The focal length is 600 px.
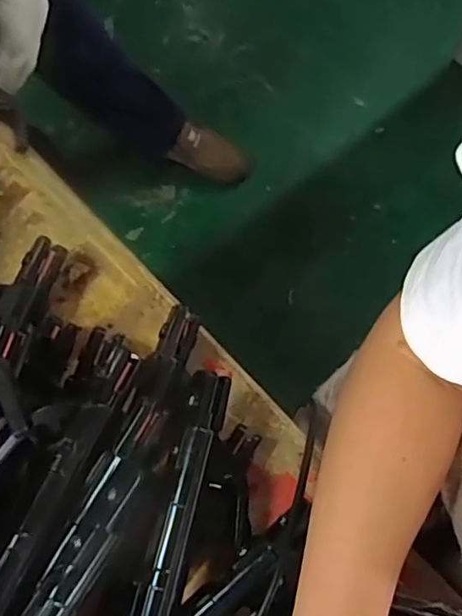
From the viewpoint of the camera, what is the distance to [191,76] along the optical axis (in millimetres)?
1460

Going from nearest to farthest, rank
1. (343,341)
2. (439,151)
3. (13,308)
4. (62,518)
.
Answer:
1. (62,518)
2. (13,308)
3. (343,341)
4. (439,151)

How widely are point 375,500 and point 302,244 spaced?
1094 millimetres

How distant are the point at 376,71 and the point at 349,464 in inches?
65.27

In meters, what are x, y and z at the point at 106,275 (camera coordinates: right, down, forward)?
(-0.102, -0.025, 0.520)

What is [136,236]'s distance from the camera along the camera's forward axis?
4.772 ft

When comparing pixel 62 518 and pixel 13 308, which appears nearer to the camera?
pixel 62 518

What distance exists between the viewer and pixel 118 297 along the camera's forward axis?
1.682 feet

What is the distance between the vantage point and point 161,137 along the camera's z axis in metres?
1.394

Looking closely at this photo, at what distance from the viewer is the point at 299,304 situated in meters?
1.314

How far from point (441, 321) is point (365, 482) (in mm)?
94

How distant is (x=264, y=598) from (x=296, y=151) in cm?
120.4

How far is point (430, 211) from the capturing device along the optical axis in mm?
1366

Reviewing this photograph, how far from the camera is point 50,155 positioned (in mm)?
1467

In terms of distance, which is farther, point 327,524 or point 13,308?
point 13,308

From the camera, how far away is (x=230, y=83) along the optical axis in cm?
148.0

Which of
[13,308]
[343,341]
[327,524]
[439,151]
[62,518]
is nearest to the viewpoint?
[327,524]

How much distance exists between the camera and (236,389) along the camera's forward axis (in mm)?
475

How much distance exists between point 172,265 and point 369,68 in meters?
0.861

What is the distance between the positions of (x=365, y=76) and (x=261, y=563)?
163.0 cm

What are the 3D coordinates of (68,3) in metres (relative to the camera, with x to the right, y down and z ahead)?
(-0.282, -0.535, 1.194)

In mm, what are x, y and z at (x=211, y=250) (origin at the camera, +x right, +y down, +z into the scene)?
(-38, -121, 1341)

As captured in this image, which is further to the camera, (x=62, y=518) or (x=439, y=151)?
(x=439, y=151)
